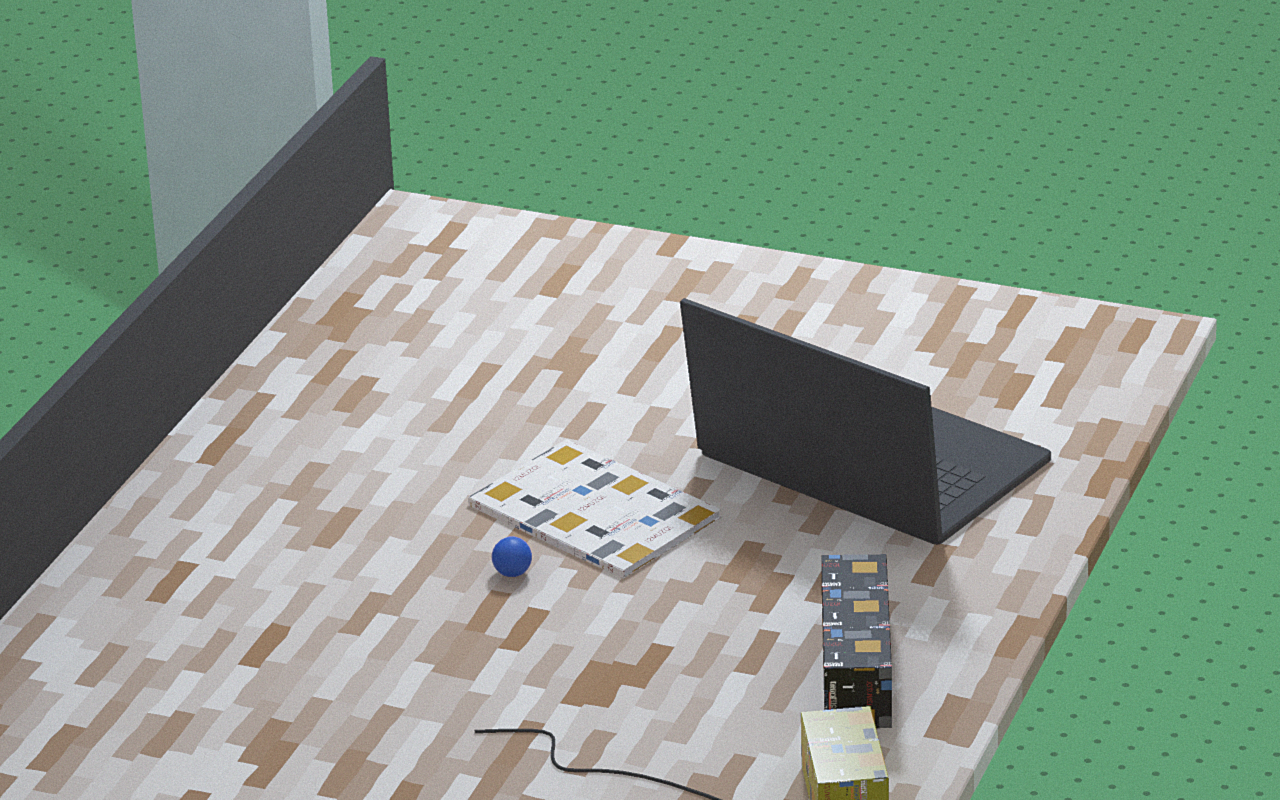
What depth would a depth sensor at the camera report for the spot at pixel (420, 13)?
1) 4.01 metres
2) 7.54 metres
2)
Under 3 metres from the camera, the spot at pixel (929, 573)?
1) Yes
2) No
2)
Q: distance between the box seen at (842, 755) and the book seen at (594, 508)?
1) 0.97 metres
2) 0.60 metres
2)
